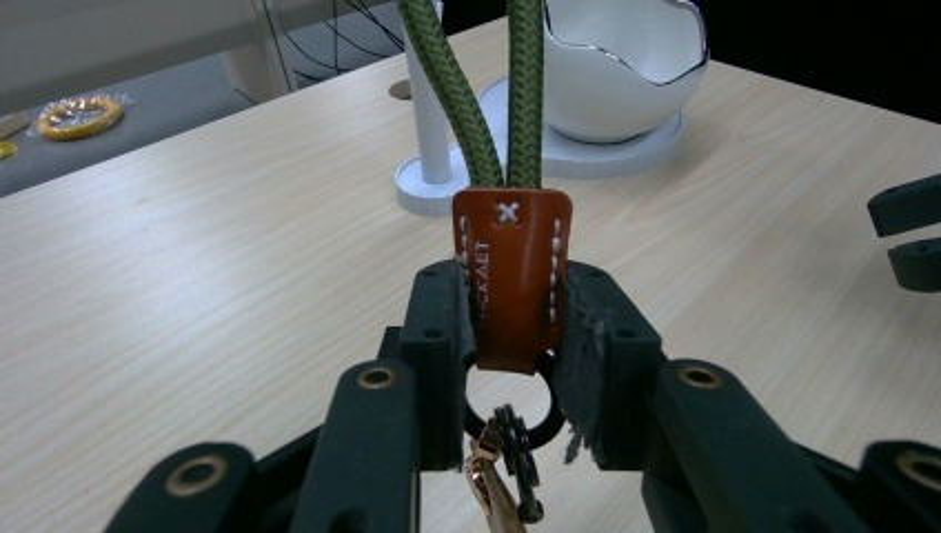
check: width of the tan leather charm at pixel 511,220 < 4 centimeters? yes
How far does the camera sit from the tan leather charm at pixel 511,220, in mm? 89 millimeters
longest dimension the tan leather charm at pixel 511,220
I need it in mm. 35 millimeters
